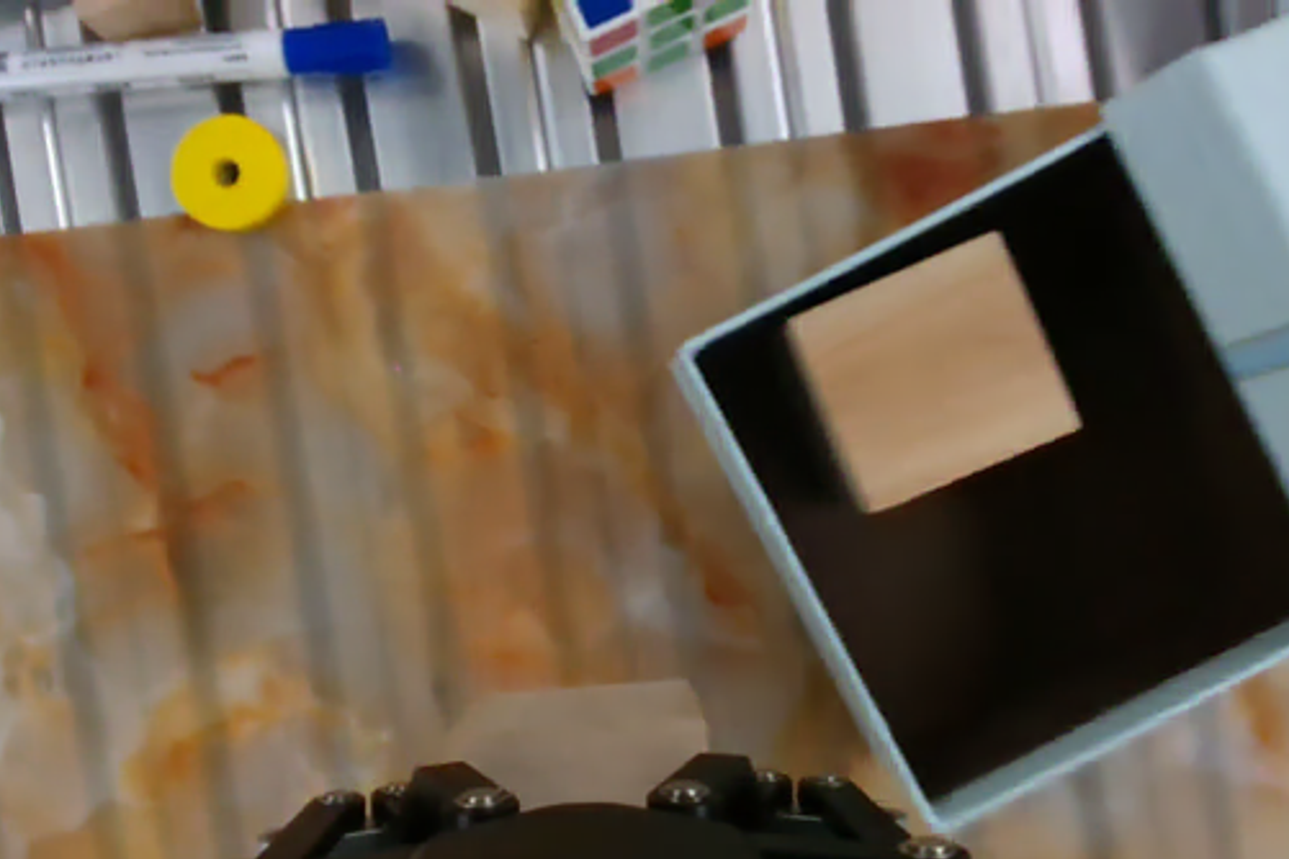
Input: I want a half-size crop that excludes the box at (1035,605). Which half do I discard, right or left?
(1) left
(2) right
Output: 2
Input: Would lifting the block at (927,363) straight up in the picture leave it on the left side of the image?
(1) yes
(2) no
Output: 2
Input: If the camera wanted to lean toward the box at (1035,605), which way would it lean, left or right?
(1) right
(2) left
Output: 1
